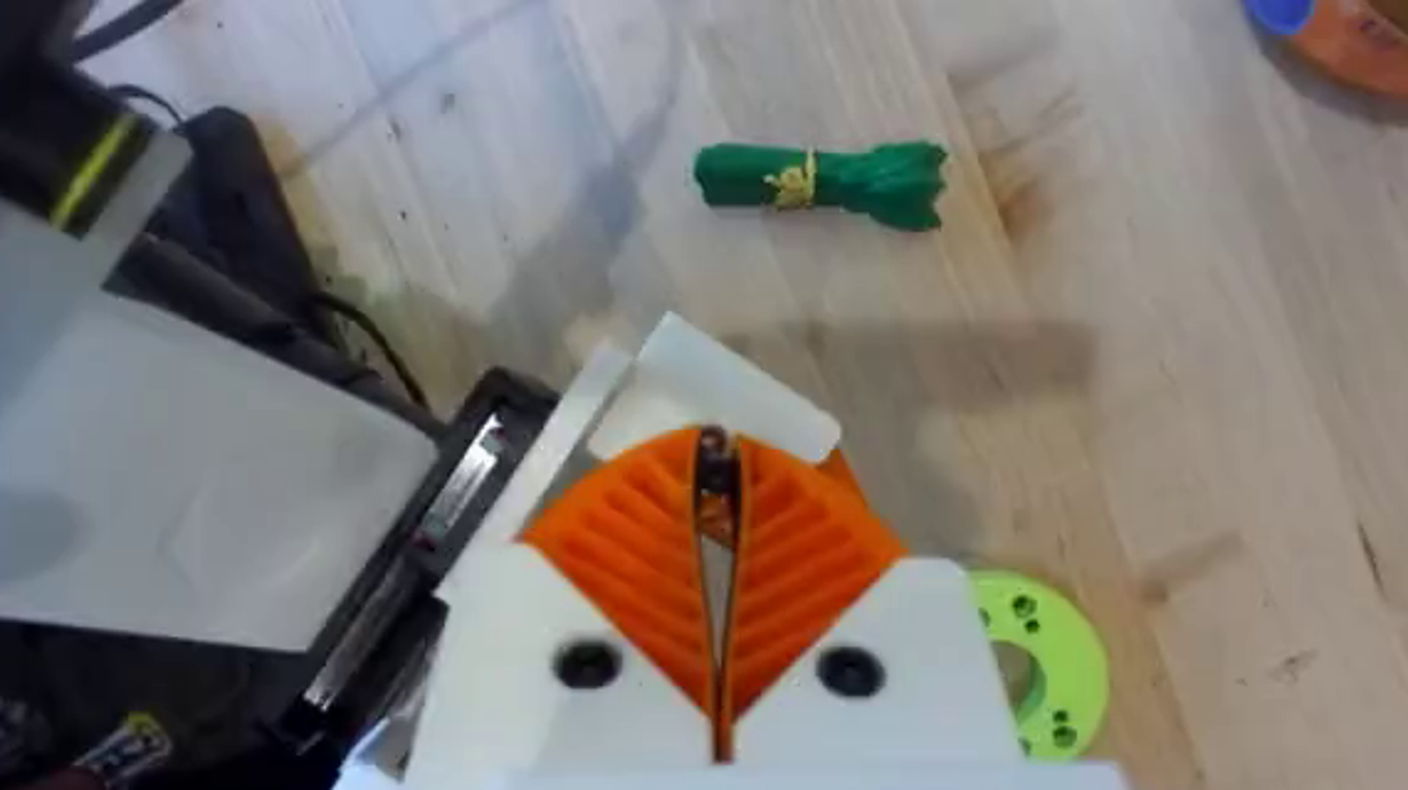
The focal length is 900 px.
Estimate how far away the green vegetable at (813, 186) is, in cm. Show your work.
Physical size ≈ 9.4 cm
Edge pixels: (700, 186), (942, 186)
Size in the image = 942 - 700 = 242 px
Distance = focal length · physical size / size in the image = 900 · 9.4 / 242 = 35.0 cm
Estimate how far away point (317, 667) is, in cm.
20.2
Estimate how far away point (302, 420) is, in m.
0.176
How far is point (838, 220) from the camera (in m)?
0.374
